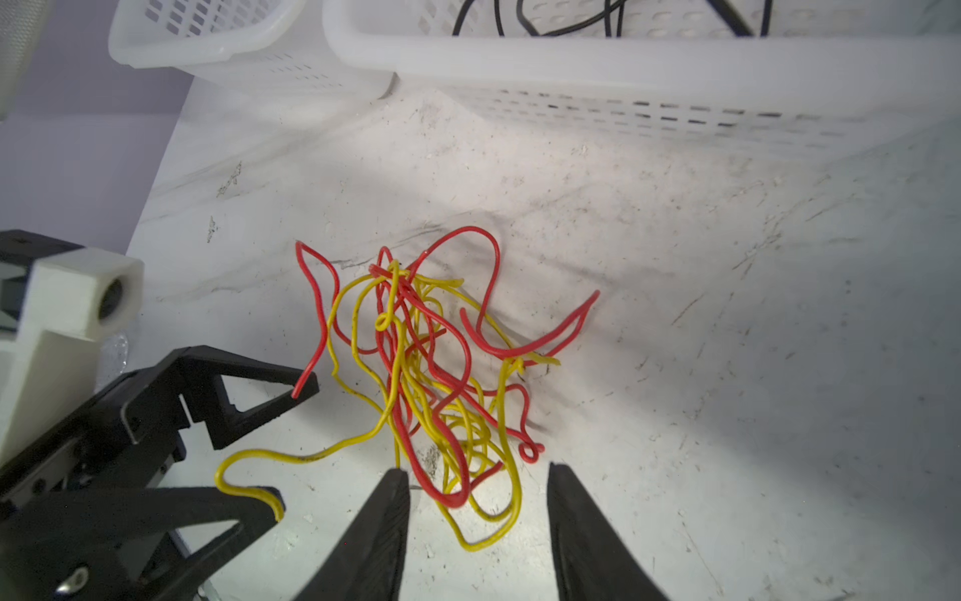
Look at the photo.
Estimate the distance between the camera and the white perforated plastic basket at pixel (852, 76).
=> 74 mm.
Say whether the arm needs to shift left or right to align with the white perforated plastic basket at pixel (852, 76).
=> Right.
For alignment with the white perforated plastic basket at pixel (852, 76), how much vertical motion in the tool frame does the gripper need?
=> 94 mm up.
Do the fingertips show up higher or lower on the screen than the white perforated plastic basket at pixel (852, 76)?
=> Lower.
